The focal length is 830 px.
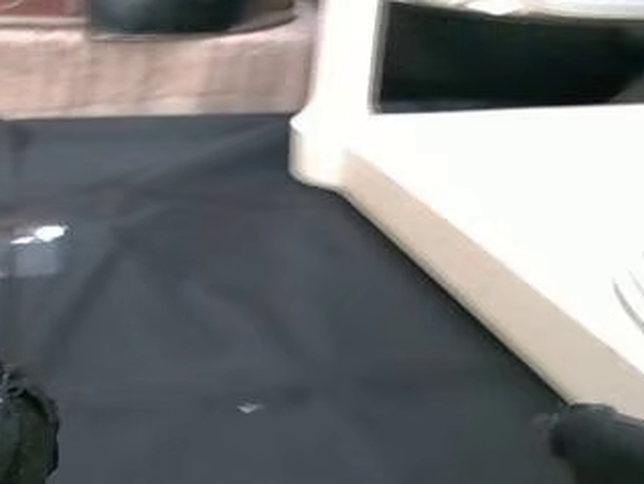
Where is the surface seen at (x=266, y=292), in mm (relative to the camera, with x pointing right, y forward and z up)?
(-28, 394, -25)

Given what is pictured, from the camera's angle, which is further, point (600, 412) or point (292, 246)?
point (292, 246)

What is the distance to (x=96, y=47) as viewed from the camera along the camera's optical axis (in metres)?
0.874

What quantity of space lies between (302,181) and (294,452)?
26.3cm

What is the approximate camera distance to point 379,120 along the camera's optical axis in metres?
0.527

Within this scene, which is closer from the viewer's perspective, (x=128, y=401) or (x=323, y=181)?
(x=128, y=401)

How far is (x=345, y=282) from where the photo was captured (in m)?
0.410

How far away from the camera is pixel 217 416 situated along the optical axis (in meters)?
0.306

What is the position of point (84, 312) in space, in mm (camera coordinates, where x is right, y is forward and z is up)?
(-108, 363, -32)

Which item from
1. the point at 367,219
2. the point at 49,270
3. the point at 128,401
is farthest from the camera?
the point at 367,219

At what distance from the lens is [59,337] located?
0.344m

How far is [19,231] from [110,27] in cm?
50.3

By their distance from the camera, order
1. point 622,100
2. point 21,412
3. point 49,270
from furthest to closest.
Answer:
point 622,100 > point 49,270 > point 21,412

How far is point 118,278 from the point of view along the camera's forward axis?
394mm

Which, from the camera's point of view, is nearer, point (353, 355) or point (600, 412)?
point (600, 412)

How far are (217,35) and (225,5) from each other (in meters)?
0.041

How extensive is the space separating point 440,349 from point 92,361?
0.149 metres

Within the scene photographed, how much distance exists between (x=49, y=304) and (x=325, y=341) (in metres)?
0.126

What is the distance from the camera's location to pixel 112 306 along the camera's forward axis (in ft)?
1.215

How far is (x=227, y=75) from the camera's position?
0.933 metres

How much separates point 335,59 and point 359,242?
0.410ft

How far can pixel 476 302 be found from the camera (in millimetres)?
391

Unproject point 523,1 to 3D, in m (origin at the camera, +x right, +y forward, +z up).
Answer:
(0.154, 0.667, 0.186)
